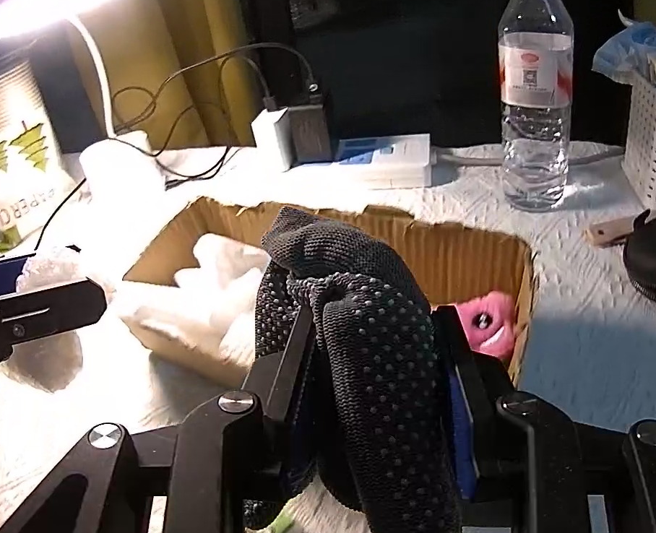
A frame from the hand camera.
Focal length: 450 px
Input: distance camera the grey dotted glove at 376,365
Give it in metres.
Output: 0.098 metres
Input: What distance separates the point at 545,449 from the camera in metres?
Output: 0.066 metres
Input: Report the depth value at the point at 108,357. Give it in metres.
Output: 0.328 metres
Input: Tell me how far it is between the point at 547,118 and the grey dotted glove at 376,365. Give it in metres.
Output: 0.300 metres
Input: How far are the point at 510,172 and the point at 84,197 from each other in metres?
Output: 0.519 metres
